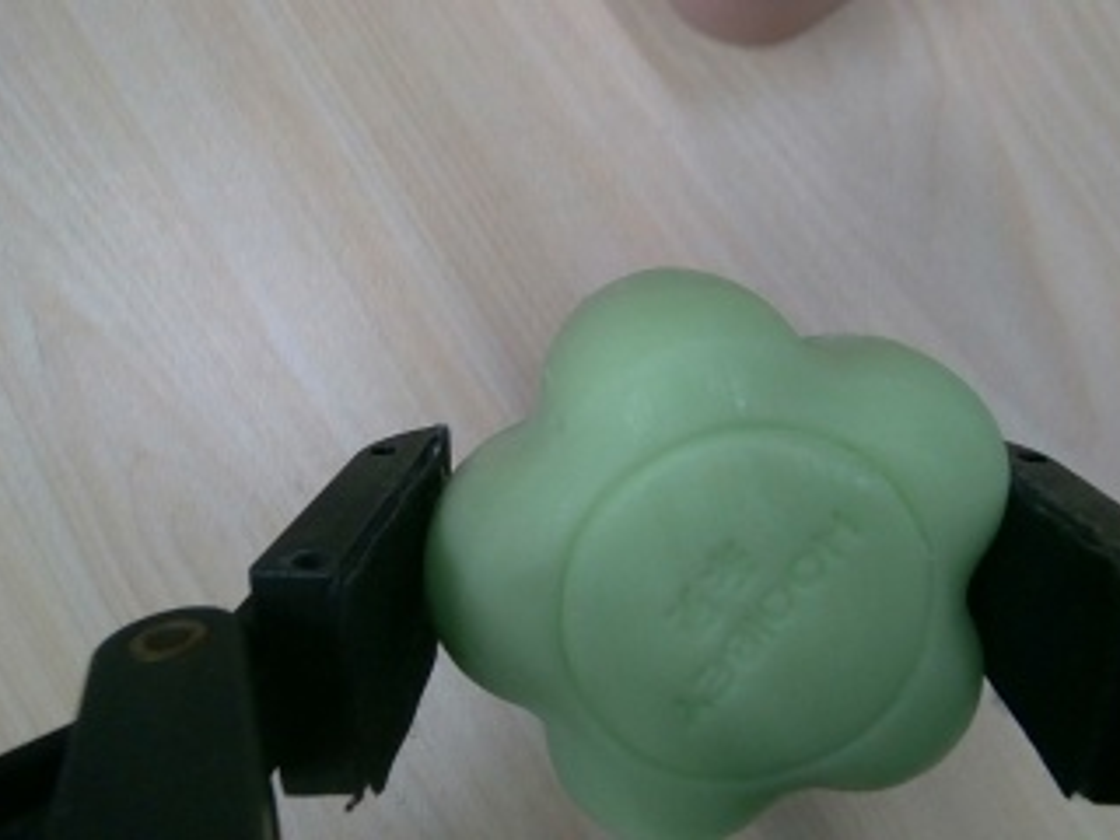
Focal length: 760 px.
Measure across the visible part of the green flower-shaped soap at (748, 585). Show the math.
True span ≈ 5.9 cm
Edge pixels: (458, 479), (977, 669)
Span in pixels = √((977 − 458)² + (669 − 479)²) = 553 px
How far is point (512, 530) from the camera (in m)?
0.074
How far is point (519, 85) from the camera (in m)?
0.161
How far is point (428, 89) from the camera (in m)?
0.161
